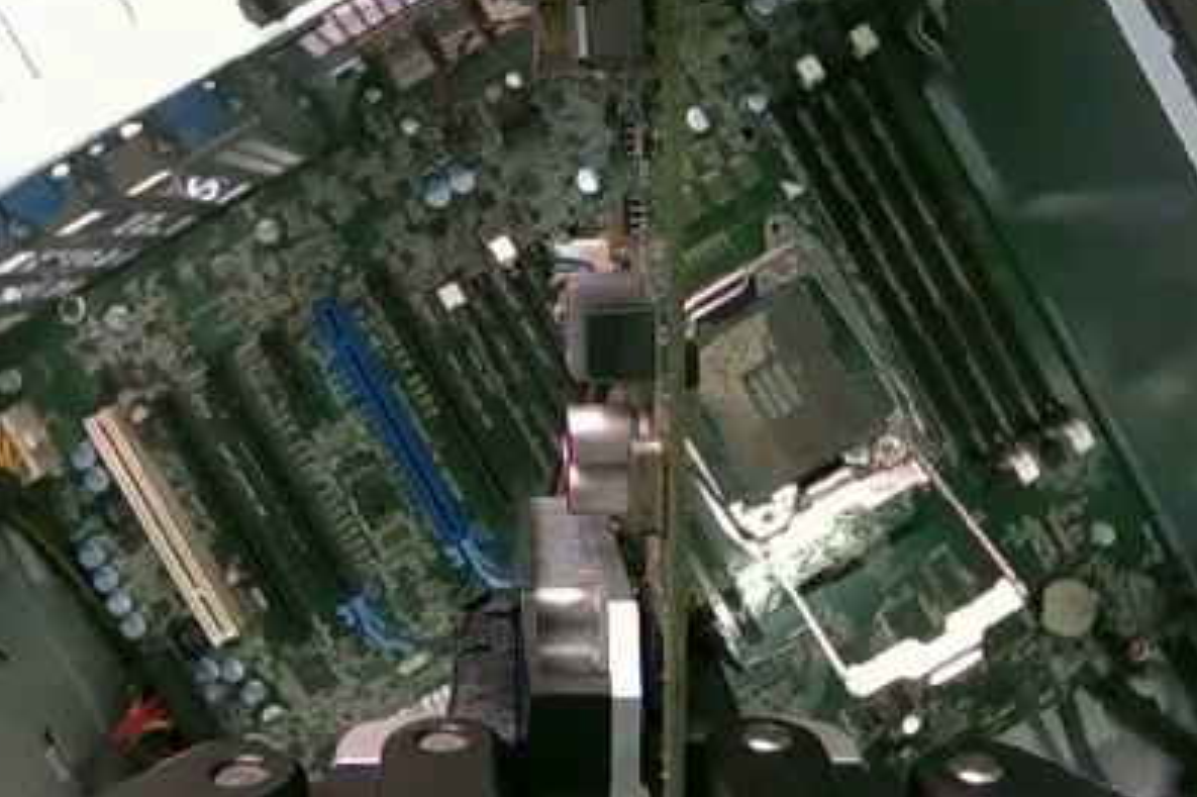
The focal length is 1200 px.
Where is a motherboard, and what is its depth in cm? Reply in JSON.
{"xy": [292, 422], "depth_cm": 39.9}
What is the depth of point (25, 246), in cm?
29.1
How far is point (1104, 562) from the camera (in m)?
0.404
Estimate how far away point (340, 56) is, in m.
0.363
